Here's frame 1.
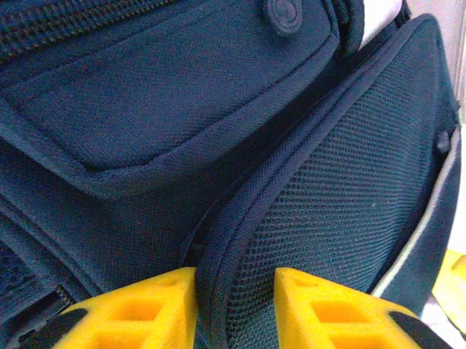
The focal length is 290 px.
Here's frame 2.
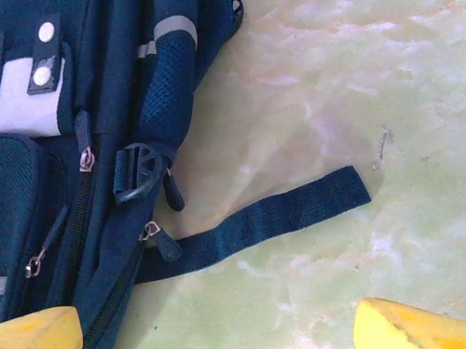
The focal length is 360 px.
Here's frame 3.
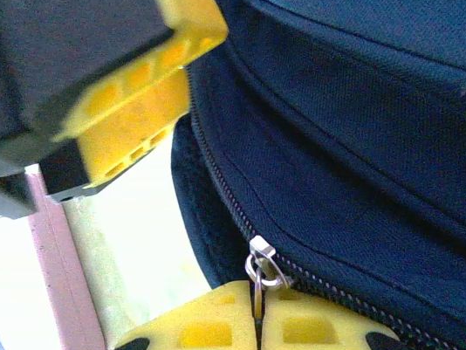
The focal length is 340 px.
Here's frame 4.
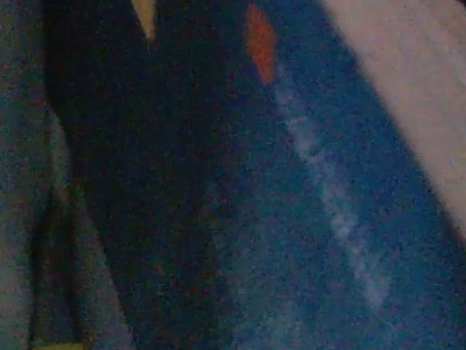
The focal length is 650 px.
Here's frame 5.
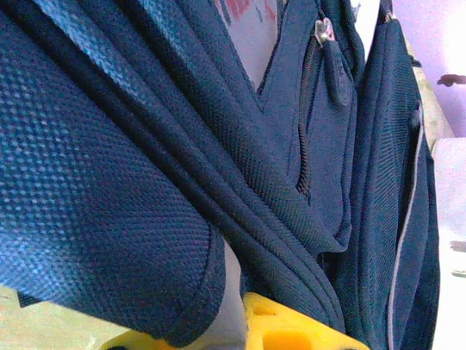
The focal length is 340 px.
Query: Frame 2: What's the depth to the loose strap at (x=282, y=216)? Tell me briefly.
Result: Depth: 8.8 inches.
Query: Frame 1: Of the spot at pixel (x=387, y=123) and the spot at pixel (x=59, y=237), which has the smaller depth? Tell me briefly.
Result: Closer: the spot at pixel (x=59, y=237)
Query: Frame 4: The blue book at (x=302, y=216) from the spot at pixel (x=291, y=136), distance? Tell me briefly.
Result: Estimated: 0.4 inches.
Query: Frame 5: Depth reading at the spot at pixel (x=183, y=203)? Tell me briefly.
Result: Around 2.5 inches.
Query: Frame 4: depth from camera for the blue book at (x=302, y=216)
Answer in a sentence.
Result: Its depth is about 2.8 inches.
